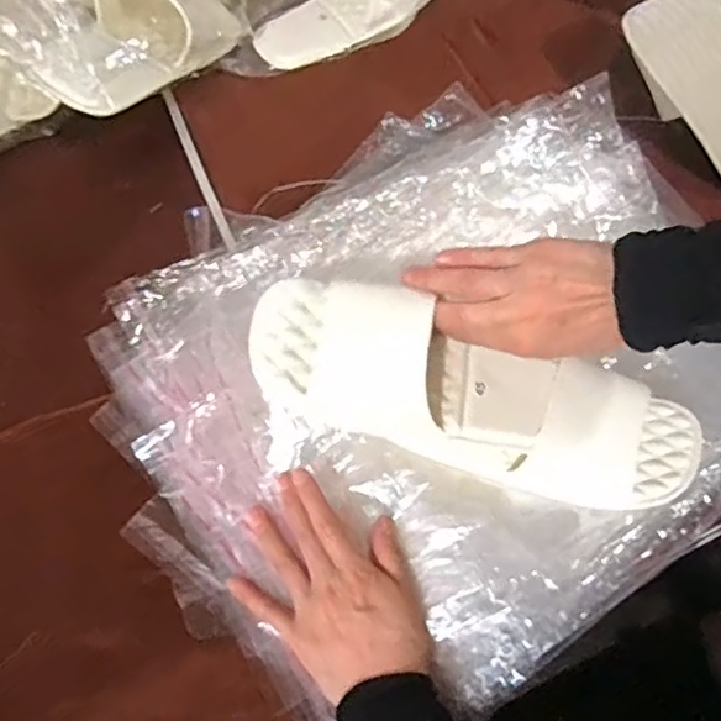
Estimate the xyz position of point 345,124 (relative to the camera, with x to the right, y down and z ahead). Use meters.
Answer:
(-0.013, -0.243, 0.744)

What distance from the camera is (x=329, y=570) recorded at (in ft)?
1.530

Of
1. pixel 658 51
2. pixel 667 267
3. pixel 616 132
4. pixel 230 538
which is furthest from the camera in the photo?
pixel 658 51

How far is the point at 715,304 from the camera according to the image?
390 mm

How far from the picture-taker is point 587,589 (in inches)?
18.14

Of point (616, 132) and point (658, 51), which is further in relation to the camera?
point (658, 51)

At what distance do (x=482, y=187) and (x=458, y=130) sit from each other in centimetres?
8.4

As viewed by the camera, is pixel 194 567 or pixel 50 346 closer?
pixel 194 567

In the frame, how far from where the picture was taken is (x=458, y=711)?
1.414 ft

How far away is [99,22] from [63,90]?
138mm

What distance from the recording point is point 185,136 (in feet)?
2.396

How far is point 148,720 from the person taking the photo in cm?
46.3

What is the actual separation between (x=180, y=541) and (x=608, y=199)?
0.415 metres

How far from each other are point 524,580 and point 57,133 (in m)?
0.620

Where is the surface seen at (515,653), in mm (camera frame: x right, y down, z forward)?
(106, 199, 454)

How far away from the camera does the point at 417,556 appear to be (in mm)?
488

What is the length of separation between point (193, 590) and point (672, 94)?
0.608 metres

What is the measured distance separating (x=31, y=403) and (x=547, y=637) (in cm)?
48.1

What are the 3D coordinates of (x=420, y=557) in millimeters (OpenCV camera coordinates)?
(44, 141, 488)

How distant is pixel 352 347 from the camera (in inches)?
18.03

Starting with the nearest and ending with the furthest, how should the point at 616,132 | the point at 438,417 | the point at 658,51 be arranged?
the point at 438,417, the point at 616,132, the point at 658,51

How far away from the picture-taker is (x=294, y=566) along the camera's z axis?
0.480 m

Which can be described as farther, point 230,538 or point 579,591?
point 230,538
